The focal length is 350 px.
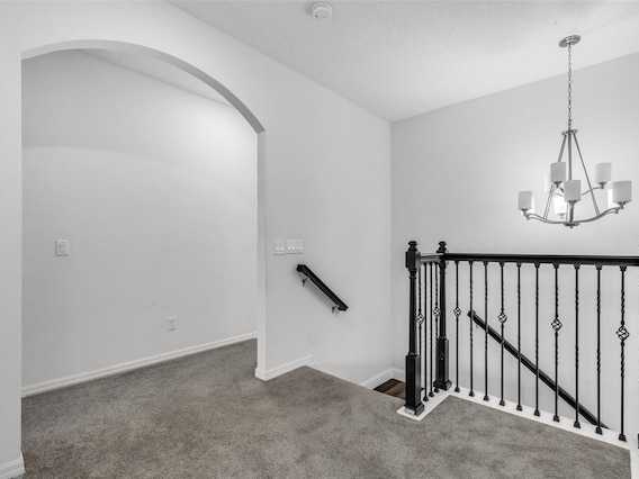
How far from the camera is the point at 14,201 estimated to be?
159cm

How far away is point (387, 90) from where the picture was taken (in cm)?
340

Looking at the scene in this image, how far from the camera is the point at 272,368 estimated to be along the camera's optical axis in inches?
108

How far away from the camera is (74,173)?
2.75m

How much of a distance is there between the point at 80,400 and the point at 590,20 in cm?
432

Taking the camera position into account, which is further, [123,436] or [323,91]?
[323,91]

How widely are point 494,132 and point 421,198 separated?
0.99 m

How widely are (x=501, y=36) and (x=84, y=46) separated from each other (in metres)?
2.68

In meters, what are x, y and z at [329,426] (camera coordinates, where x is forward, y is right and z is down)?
(2.03, 0.06, 1.09)

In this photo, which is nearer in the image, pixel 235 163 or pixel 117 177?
pixel 117 177

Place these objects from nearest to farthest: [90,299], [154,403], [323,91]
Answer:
[154,403] → [90,299] → [323,91]

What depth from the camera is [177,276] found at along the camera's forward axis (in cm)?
337

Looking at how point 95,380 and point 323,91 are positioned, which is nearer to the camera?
point 95,380

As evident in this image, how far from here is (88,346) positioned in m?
2.80

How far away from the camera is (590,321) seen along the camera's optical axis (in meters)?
2.93

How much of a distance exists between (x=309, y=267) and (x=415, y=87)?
6.53ft

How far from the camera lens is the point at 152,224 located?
10.5ft

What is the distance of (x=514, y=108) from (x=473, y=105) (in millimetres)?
415

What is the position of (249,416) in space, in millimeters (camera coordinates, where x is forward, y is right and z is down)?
(2142, -429, 1085)

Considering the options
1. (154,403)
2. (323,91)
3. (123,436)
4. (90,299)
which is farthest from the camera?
(323,91)

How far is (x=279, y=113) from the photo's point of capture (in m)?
2.86

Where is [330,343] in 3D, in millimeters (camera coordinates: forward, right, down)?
(3357, 105, 1001)

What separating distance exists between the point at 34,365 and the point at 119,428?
106 centimetres
